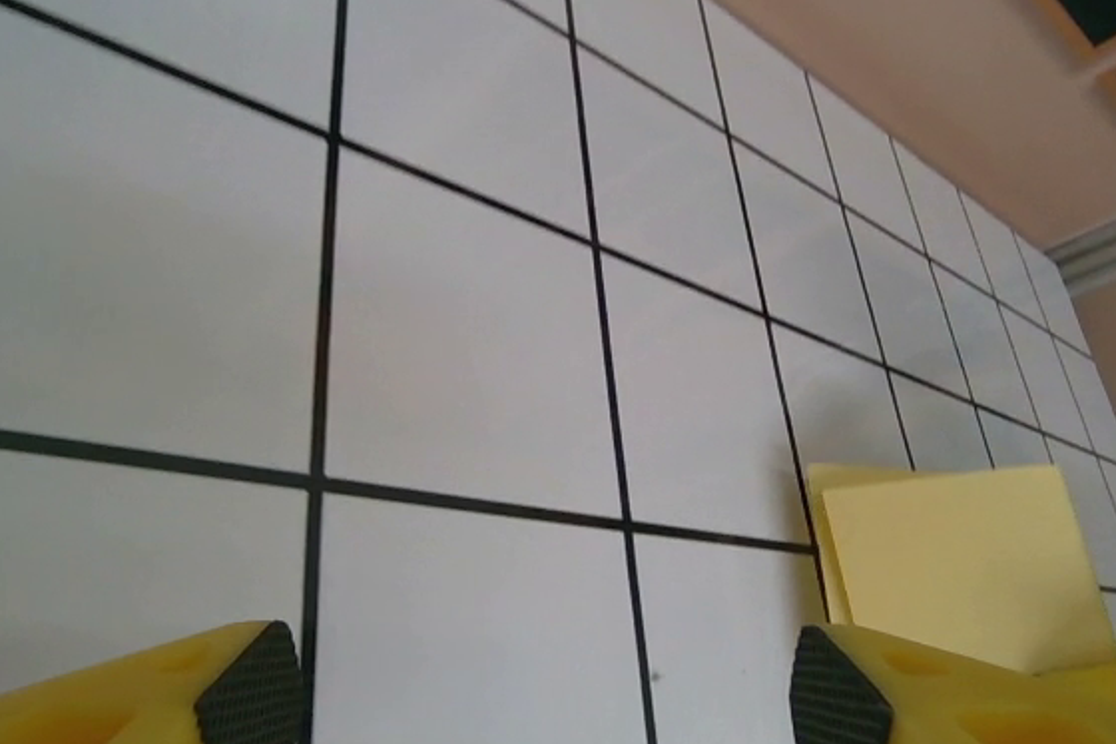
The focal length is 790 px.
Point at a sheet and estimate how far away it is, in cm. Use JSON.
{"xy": [957, 557], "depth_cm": 26.7}
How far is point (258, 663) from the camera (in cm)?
8.3
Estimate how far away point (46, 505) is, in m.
0.144
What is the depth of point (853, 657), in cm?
7.9
